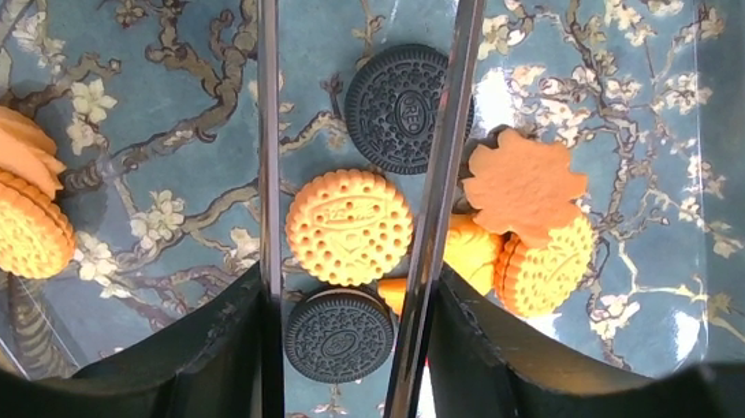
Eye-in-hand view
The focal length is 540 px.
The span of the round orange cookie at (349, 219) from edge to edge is 5 cm.
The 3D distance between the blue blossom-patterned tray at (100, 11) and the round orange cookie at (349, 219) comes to 11 cm.
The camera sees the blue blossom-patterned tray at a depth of 18 cm.
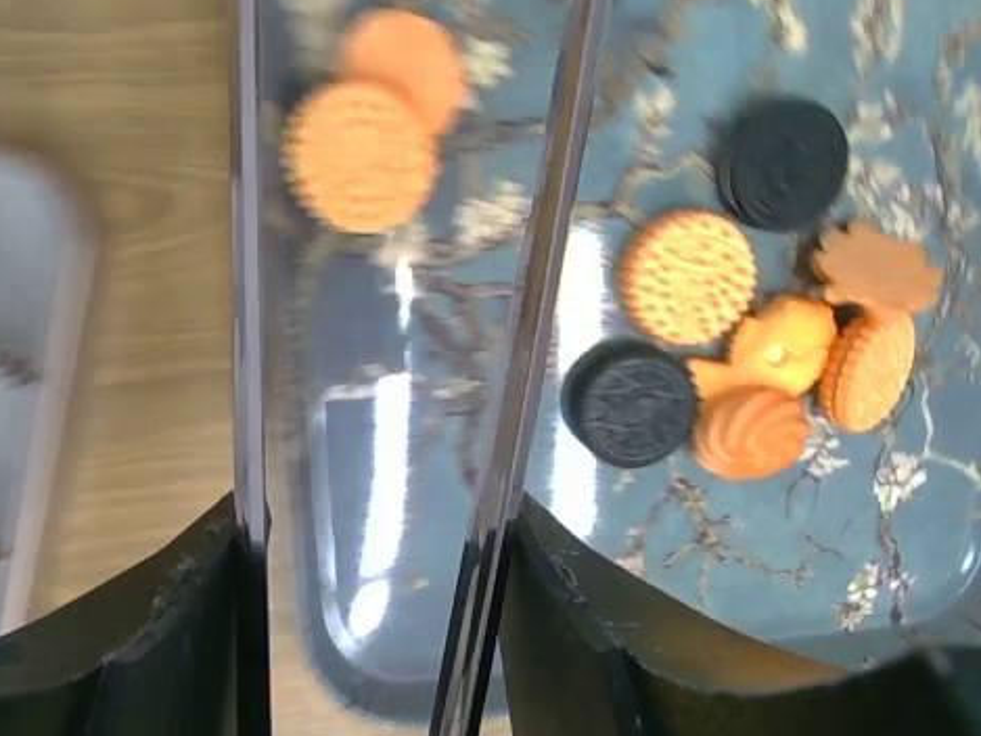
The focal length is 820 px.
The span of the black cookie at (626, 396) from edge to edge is 5 cm.
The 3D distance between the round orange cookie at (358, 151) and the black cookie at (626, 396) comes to 13 cm.
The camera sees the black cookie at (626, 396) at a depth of 30 cm.
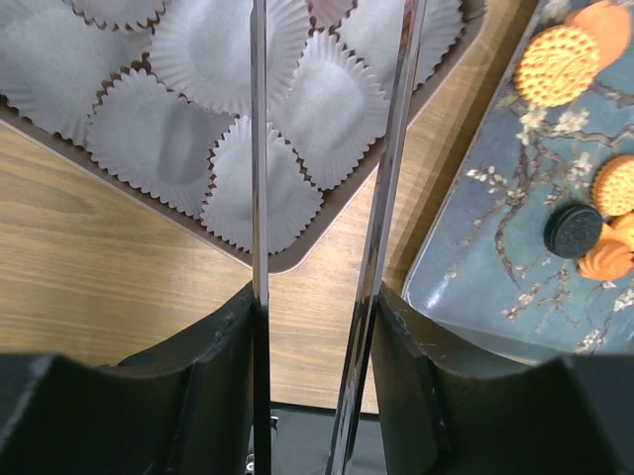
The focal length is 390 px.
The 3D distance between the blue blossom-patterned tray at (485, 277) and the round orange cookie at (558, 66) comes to 16 cm.
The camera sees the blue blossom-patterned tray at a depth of 32 cm.
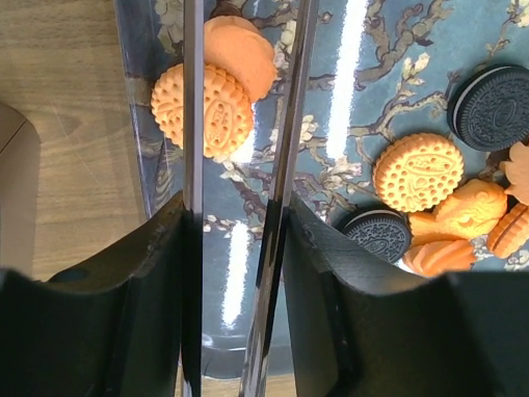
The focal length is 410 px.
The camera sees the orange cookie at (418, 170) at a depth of 22 cm.
